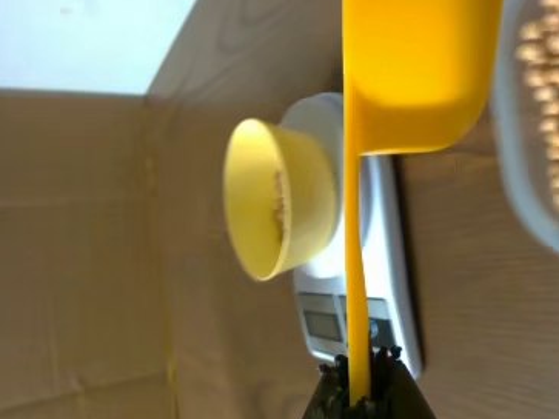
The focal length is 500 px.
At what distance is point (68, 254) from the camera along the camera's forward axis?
1.053 meters

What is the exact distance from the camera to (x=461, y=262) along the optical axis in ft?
0.978

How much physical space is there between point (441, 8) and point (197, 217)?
2.481ft

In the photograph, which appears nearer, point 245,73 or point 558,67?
point 558,67

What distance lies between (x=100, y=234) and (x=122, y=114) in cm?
25.9

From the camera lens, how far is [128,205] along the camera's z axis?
1.109 m

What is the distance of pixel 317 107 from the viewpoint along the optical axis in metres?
0.374

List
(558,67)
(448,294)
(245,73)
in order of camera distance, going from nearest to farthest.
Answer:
1. (558,67)
2. (448,294)
3. (245,73)

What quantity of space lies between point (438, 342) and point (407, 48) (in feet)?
0.883

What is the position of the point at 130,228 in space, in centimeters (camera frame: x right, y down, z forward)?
(-30.8, 4.2, 110.4)

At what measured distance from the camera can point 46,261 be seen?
3.399ft

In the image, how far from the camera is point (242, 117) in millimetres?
620

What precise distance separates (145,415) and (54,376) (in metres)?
0.195

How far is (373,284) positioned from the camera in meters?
0.348

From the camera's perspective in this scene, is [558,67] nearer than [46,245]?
Yes

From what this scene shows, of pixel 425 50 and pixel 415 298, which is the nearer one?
pixel 425 50

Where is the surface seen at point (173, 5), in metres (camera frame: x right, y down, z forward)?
(-0.154, -0.303, 0.780)

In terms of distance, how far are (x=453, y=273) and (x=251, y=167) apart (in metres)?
0.191

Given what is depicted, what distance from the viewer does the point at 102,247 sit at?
107.8 cm

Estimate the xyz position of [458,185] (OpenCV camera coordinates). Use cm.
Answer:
(11.0, -1.5, 29.7)

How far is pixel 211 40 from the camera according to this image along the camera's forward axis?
2.328 feet

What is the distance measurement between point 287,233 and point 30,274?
850 mm

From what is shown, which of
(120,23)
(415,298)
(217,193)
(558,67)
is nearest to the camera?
(558,67)
